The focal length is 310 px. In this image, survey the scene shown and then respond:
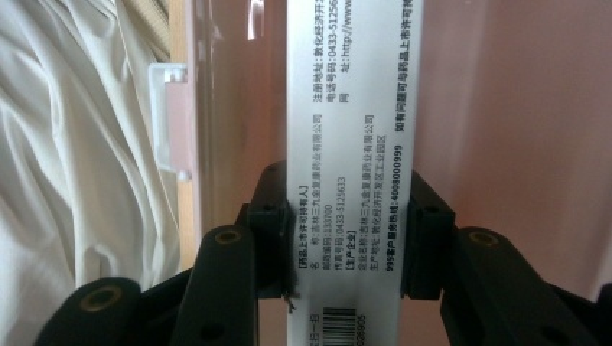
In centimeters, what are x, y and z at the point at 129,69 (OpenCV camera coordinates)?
(-13.4, -7.8, 23.7)

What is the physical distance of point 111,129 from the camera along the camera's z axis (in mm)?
243

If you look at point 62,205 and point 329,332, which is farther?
point 62,205

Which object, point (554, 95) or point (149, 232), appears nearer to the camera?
point (554, 95)

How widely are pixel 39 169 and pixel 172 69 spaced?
172 mm

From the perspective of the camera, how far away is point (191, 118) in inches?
4.44

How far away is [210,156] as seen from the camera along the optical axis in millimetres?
129

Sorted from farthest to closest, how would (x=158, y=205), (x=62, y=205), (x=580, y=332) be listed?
(x=158, y=205)
(x=62, y=205)
(x=580, y=332)

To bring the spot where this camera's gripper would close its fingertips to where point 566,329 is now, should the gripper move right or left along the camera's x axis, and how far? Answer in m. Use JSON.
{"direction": "right", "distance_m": 0.032}

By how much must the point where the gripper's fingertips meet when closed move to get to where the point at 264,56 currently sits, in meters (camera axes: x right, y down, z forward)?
(-0.037, -0.086, 0.103)

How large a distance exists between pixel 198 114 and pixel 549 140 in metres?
0.24

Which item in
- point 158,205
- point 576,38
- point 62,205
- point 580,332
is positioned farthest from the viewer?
point 158,205

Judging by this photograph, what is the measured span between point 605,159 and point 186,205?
316 mm

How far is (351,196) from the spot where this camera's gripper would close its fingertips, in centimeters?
3.4

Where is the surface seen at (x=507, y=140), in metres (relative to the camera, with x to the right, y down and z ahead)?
(0.145, -0.023, 0.224)

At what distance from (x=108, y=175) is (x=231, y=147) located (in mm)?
147

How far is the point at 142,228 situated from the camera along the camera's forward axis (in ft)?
0.92

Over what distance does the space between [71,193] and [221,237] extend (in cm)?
20.4

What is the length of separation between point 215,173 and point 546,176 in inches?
9.23

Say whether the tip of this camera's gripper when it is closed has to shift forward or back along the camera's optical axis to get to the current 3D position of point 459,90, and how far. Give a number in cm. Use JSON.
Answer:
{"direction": "forward", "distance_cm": 10.5}

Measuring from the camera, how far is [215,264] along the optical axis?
0.06 metres

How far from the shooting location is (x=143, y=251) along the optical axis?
0.29 meters

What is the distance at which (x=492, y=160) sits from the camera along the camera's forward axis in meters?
0.23

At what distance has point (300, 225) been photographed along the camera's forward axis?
0.264 feet

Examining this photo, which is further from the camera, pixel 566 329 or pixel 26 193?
pixel 26 193

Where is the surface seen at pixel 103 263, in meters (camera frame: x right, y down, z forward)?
(-0.167, 0.075, 0.256)

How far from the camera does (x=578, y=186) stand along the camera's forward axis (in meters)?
0.23
